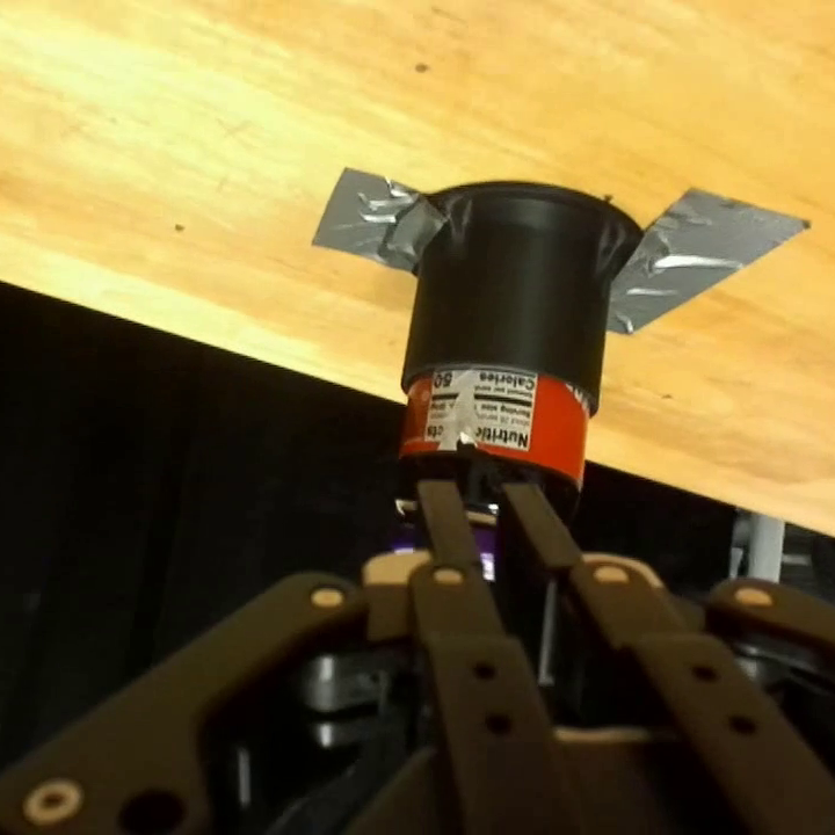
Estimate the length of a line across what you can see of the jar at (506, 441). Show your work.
True size ≈ 6.8 cm
Endpoints: (403, 431), (583, 450)
Size in the image = √((583 − 403)² + (450 − 431)²) = 181 px
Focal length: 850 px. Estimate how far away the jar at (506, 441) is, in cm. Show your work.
Distance from the camera = focal length × true size / size in the image = 850 × 6.8 / 181 = 31.9 cm
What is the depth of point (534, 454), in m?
0.310
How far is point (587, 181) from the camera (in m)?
0.317
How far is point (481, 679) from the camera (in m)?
0.096
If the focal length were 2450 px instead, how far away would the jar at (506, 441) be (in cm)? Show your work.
Distance from the camera = focal length × true size / size in the image = 2450 × 6.8 / 181 = 92.0 cm
